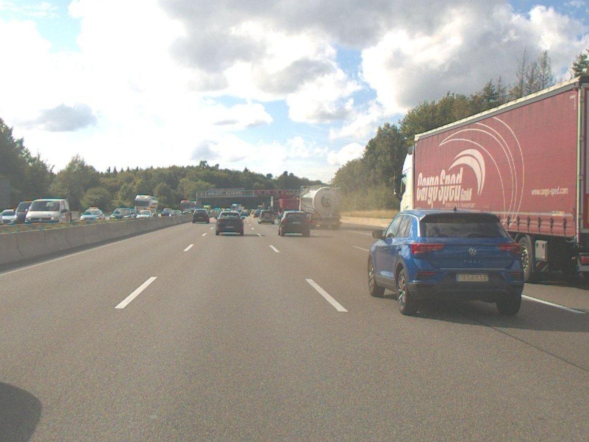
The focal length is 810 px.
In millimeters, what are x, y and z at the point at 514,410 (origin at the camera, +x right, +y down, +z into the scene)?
(1681, 1385, 6321)

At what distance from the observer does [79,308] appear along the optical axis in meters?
12.4

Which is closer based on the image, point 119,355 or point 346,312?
point 119,355

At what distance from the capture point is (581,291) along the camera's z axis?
15817 mm

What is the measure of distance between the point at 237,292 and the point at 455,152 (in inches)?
444

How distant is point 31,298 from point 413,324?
259 inches

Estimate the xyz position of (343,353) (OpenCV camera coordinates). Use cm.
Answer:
(52, 135, 875)

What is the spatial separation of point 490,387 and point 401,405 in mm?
1204

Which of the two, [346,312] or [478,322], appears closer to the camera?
[478,322]

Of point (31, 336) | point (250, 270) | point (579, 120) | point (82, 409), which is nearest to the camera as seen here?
point (82, 409)

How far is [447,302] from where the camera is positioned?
10.6 metres

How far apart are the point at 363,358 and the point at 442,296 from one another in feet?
7.61

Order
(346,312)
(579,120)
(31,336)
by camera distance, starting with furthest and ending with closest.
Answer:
(579,120), (346,312), (31,336)

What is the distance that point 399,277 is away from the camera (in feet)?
41.7

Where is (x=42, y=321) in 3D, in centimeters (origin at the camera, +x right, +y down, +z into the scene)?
(-337, 129, 1070)

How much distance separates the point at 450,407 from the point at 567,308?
734 centimetres

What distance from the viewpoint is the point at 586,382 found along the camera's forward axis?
24.6ft

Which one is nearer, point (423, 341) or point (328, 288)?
point (423, 341)

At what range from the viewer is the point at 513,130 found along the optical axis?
19120mm

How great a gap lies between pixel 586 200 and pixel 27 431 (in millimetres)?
12173

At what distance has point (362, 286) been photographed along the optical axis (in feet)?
53.9

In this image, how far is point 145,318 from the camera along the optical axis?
11259 mm

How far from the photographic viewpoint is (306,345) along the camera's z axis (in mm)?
9140
